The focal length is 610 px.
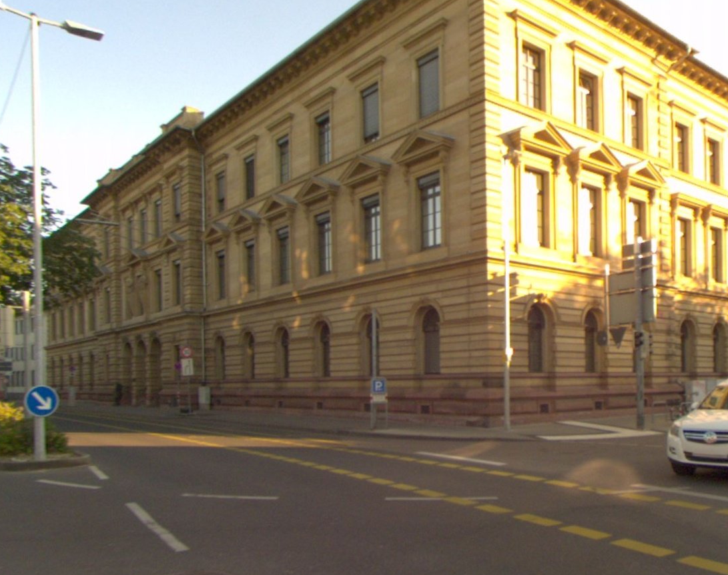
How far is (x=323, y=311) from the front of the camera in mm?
27698

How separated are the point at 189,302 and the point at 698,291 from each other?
27.8m

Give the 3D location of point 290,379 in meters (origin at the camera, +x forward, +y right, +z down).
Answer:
(30.28, -3.47, 4.58)

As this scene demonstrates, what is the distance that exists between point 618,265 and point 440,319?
28.9ft

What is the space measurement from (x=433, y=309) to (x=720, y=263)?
1730 centimetres

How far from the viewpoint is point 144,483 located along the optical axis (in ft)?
34.4

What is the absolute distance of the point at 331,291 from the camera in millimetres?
26997

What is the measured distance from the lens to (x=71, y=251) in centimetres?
2390

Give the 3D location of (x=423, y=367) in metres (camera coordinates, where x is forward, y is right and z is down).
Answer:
(22.64, 2.31, 3.05)

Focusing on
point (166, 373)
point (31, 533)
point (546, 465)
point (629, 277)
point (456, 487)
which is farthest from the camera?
point (166, 373)

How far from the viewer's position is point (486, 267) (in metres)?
20.1

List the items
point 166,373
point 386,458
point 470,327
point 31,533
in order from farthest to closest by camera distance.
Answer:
point 166,373, point 470,327, point 386,458, point 31,533

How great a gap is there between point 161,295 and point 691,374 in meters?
33.4

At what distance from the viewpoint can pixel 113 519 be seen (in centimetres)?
768

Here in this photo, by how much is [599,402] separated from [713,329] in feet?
33.2

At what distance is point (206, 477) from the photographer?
11.0 meters

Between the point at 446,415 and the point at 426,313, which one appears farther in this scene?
the point at 426,313

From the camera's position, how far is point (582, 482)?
9145 mm

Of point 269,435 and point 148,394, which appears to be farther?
point 148,394

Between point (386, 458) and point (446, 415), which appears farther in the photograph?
point (446, 415)

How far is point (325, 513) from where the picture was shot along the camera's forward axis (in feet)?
25.0

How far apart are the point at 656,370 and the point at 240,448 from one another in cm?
1787

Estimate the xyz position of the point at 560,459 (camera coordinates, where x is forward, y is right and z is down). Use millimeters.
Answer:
(12087, 4179, 3621)
